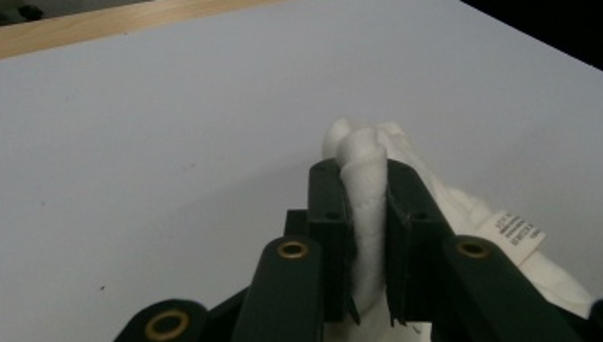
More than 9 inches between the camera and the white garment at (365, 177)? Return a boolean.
False

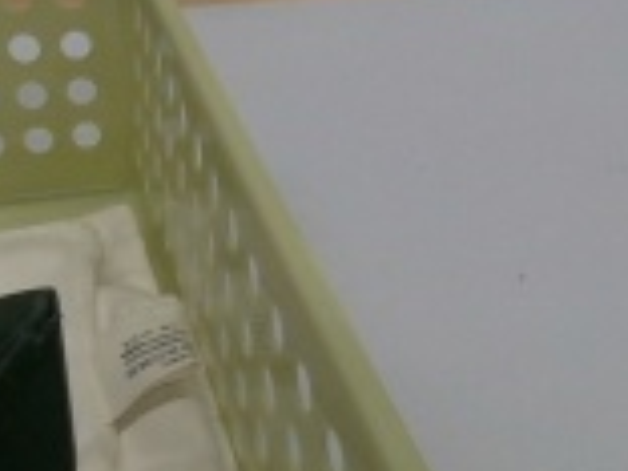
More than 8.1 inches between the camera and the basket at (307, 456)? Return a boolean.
False

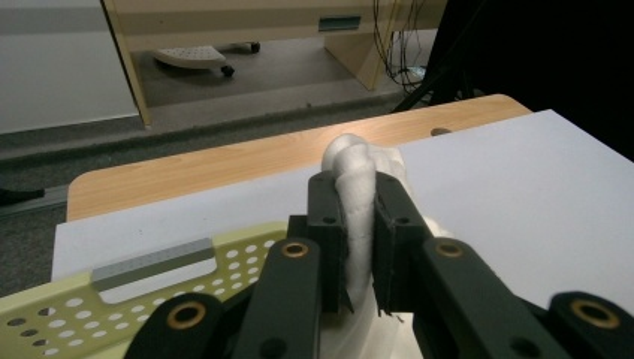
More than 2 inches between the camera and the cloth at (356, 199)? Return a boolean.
True

